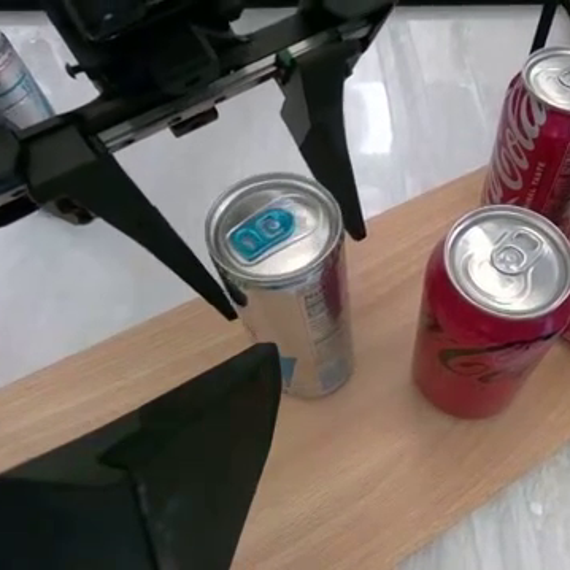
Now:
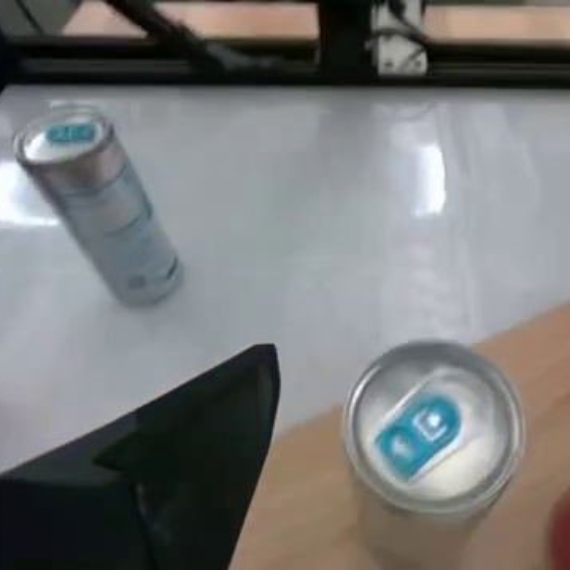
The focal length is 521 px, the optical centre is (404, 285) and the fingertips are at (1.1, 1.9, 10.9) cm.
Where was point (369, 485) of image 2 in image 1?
[222, 266]
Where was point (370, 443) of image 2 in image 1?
[224, 241]
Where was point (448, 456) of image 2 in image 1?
[284, 247]
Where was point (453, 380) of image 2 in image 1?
[290, 198]
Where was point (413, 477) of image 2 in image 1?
[255, 259]
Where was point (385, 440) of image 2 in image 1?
[235, 238]
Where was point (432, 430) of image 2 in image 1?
[272, 231]
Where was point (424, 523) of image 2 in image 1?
[267, 295]
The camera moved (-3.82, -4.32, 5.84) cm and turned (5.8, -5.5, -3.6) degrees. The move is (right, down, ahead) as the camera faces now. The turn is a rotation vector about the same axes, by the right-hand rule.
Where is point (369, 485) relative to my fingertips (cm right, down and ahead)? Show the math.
Same point in image 1: (222, 266)
Lens distortion: small
Corrected for the turn = (222, 266) rotated by (-5.8, 5.5, 3.6) degrees = (276, 309)
Disparity in y = 309 - 485 = -176 px
Pixels from centre = 309 - 285 = 24 px
Depth = (focal length * move down - pixels from centre * move ahead) / disparity = (521 * (-4.32) - 24 * 5.84) / (-176) = (-2250.72 - 140.16) / (-176) = -2390.88 / (-176) = 13.6 cm
Right of the camera = (x - centre x) * depth / focal length = (369 - 404) * 13.6 / 521 = -0.9 cm
Down from the camera = (y - centre y) * depth / focal length = (485 - 285) * 13.6 / 521 = 5.2 cm
From the fingertips = (right, down, depth) - fingertips = (-0.9, 5.2, 13.6) - (1.1, 1.9, 10.9) = (-2.0, 3.3, 2.7) cm
Between the fingers? no
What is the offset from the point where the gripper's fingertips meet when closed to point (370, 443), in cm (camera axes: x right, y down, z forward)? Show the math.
Same point in image 1: (224, 241)
Lens distortion: small
Corrected for the turn = (224, 241) rotated by (-5.8, 5.5, 3.6) degrees = (280, 285)
Disparity in y = 285 - 443 = -158 px
Pixels from centre = 285 - 285 = 0 px
Depth = (focal length * move down - pixels from centre * move ahead) / disparity = (521 * (-4.32) - 0 * 5.84) / (-158) = (-2250.72 - 0) / (-158) = -2250.72 / (-158) = 14.2 cm
Right of the camera = (x - centre x) * depth / focal length = (370 - 404) * 14.2 / 521 = -0.9 cm
Down from the camera = (y - centre y) * depth / focal length = (443 - 285) * 14.2 / 521 = 4.3 cm
From the fingertips = (right, down, depth) - fingertips = (-0.9, 4.3, 14.2) - (1.1, 1.9, 10.9) = (-2.0, 2.4, 3.3) cm
Between the fingers? no
